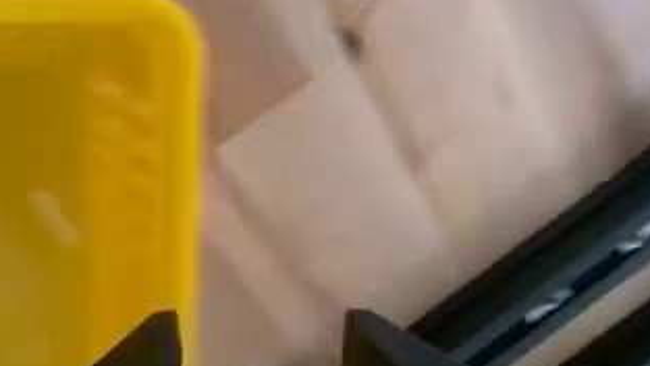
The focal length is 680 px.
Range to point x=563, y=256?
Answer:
22.6 centimeters.
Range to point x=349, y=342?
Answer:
10.2 centimeters.
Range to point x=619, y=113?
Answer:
23.9 centimeters.
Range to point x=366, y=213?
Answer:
21.0 centimeters.
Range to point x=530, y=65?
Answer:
22.0 centimeters.
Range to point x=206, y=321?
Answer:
19.8 centimeters.
